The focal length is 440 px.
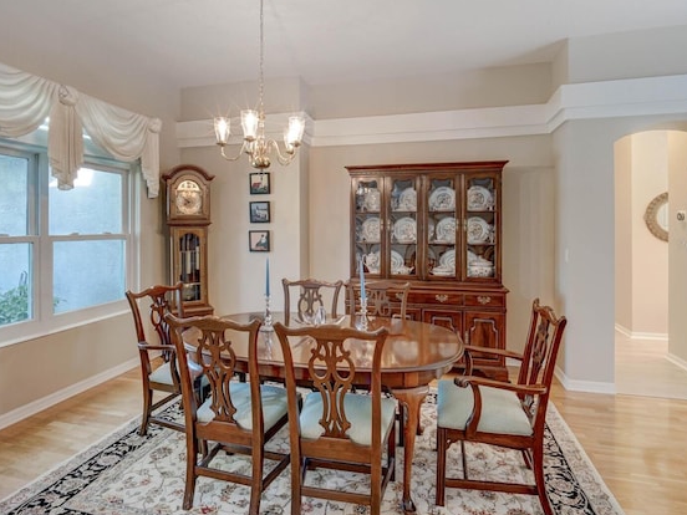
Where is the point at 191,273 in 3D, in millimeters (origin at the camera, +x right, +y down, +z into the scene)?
(-1616, 162, 4551)

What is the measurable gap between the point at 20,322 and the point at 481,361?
384cm

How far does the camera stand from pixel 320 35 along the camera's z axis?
3557 millimetres

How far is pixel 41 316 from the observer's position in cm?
339

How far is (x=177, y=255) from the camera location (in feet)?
14.6

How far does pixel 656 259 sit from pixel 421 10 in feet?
14.8

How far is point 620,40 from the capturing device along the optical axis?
12.0 feet

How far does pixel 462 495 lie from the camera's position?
2.31 m

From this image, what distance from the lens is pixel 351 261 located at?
442cm

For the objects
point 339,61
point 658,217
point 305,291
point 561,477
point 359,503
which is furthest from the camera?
point 658,217

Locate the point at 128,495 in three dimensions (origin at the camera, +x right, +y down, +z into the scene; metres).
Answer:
(-1.11, 1.23, 2.24)

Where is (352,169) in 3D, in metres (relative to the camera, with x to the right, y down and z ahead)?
(0.09, -0.89, 4.38)

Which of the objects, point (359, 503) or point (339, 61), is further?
point (339, 61)

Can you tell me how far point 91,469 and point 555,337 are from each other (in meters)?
2.60

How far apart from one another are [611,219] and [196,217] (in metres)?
3.85

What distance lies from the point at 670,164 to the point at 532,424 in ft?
13.1

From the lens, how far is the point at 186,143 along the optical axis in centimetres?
480

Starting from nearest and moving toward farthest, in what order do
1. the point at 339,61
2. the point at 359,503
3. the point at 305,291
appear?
the point at 359,503 < the point at 305,291 < the point at 339,61

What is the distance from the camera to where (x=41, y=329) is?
3.39 m

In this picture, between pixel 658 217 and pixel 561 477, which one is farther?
pixel 658 217

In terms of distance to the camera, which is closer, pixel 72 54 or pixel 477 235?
pixel 72 54

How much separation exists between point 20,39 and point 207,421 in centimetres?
299

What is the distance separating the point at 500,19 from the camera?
11.0 feet
